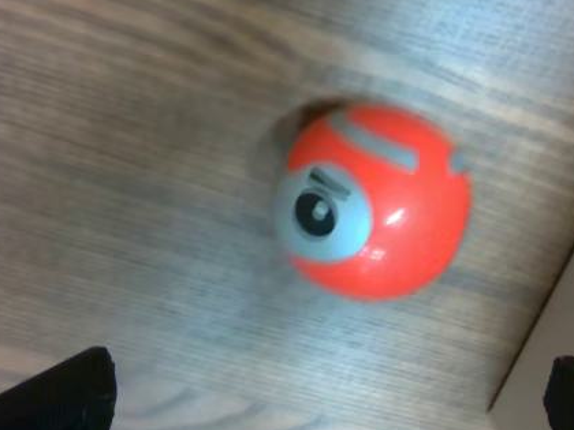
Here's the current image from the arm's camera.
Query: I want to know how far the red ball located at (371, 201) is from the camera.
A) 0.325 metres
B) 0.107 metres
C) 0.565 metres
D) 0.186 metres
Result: B
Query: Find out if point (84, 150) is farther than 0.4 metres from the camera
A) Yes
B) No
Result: B
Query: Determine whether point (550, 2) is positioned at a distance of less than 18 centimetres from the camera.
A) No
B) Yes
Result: B
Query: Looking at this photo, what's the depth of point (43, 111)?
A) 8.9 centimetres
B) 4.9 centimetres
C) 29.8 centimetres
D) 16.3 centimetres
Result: D
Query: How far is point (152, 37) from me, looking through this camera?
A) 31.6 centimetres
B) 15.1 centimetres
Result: B
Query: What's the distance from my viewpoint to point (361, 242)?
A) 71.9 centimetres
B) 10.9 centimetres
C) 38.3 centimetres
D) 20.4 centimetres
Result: B
